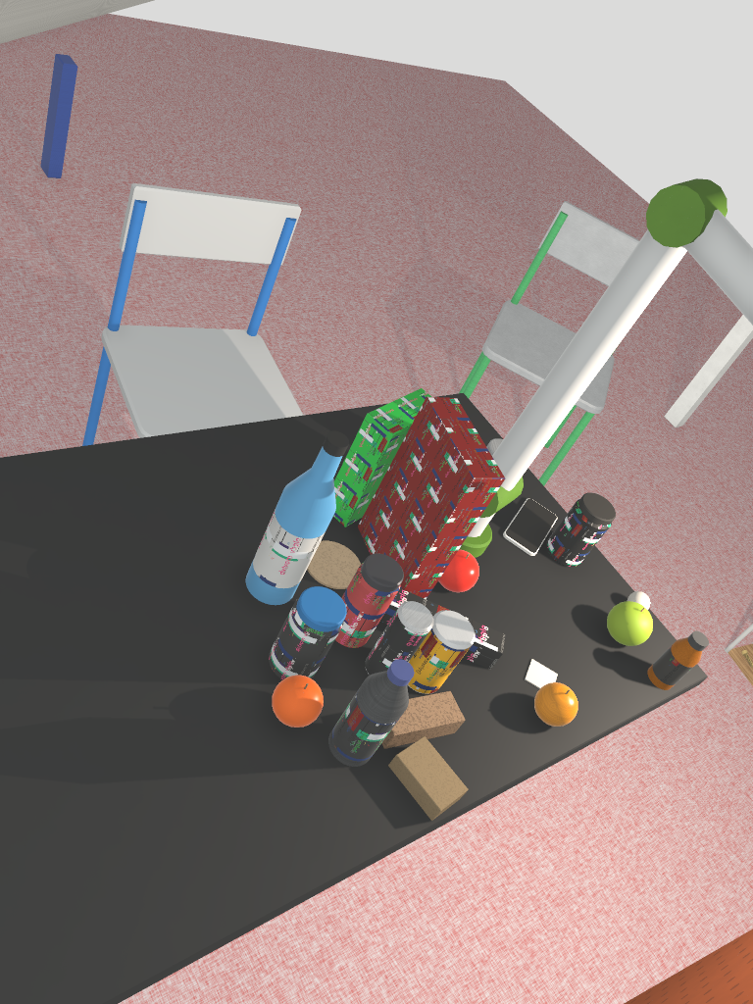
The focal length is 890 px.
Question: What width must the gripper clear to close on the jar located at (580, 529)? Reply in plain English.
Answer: 7 cm, roughly.

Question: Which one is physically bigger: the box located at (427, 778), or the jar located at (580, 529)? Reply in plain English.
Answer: the jar

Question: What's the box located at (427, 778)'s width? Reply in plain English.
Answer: The box located at (427, 778): about 6 cm.

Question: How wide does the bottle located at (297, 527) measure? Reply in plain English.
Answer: I'd estimate 7 cm.

